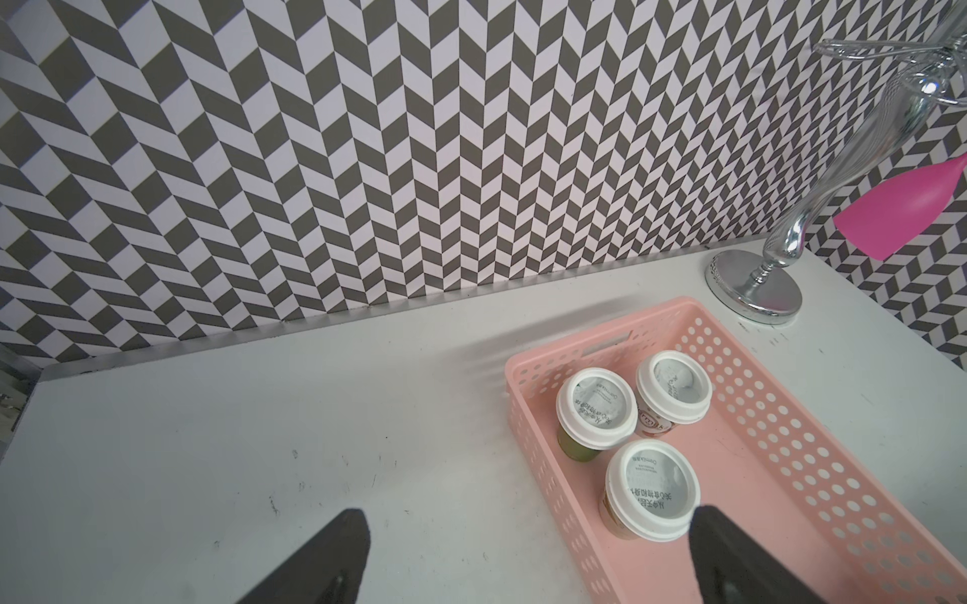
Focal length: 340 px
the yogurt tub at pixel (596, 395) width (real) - 68 mm
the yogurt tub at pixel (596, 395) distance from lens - 316 mm
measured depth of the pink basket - 355 mm
